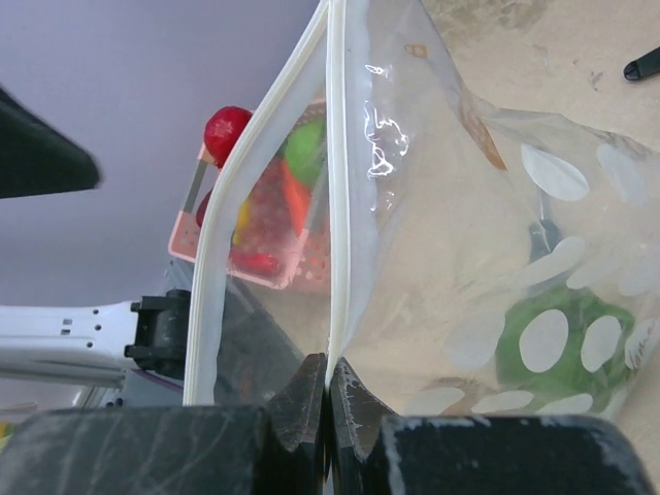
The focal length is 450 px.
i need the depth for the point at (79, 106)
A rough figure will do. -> About 24 inches.
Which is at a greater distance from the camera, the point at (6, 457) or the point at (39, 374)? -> The point at (39, 374).
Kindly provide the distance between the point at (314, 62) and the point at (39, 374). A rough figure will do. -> About 31 inches.
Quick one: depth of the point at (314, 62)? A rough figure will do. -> About 5 inches.
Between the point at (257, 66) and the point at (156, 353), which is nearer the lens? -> The point at (156, 353).
